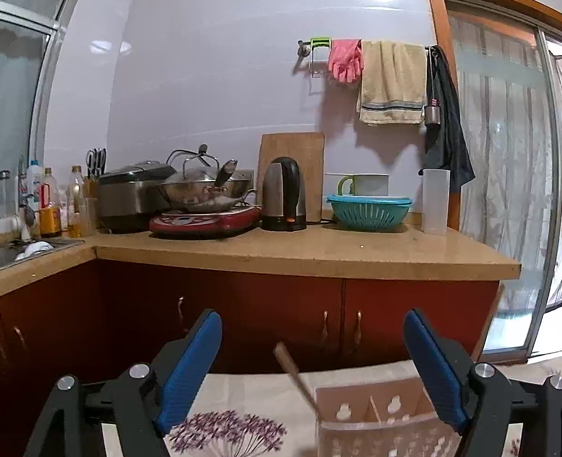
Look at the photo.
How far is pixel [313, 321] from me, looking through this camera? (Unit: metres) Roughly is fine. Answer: 0.61 m
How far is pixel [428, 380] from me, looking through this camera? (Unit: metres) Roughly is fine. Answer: 0.08 m
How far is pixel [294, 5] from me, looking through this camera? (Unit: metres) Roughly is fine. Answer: 1.02 m
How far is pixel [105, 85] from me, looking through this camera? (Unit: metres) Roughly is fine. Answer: 1.25 m
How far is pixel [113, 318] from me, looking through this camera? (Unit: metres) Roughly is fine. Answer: 0.77 m
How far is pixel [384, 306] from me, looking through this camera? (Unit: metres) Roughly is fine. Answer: 0.57 m
